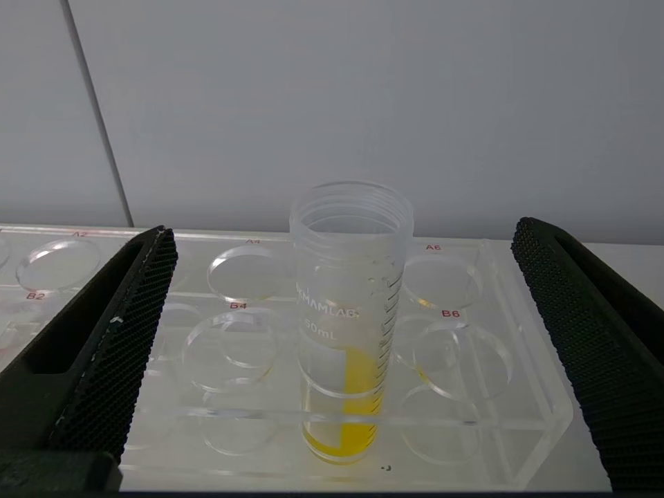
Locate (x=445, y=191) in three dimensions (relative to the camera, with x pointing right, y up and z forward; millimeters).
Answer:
(75, 38, 305)

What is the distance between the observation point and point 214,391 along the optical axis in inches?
7.51

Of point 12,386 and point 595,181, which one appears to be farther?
point 595,181

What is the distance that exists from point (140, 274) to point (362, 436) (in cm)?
9.1

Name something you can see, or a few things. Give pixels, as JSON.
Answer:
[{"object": "yellow tube", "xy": [349, 324]}]

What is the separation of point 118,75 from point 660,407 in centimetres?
28.0

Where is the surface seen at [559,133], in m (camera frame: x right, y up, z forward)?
(0.139, 0.071, 0.282)

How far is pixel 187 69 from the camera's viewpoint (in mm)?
252

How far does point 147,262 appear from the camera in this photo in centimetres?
10.2

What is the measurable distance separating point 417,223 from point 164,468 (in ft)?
0.728

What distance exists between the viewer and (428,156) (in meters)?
0.289

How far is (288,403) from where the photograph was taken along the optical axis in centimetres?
18.9

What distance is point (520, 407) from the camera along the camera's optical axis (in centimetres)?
20.8

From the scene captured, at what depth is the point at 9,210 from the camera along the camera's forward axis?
1.013ft

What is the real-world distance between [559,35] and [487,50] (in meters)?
0.037

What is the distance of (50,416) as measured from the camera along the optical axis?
0.065 meters

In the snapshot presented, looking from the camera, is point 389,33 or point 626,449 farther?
point 389,33

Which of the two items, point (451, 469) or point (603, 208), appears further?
point (603, 208)
